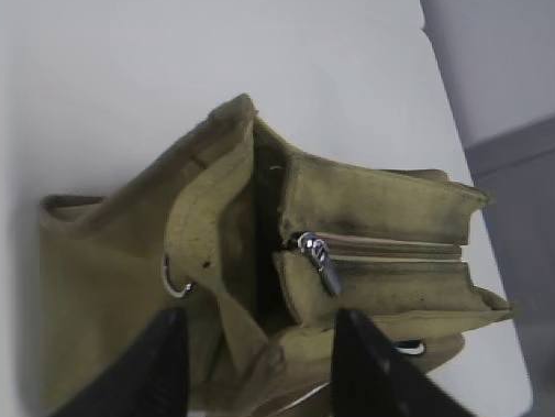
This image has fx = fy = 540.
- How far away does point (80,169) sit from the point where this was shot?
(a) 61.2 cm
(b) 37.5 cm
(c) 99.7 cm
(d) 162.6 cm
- b
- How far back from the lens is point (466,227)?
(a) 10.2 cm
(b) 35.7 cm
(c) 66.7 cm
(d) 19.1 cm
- b
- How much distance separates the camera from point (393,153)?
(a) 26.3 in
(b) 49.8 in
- a
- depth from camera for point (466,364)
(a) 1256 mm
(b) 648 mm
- b
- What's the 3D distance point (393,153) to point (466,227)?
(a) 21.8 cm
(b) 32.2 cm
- b
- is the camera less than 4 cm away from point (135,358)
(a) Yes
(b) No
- b
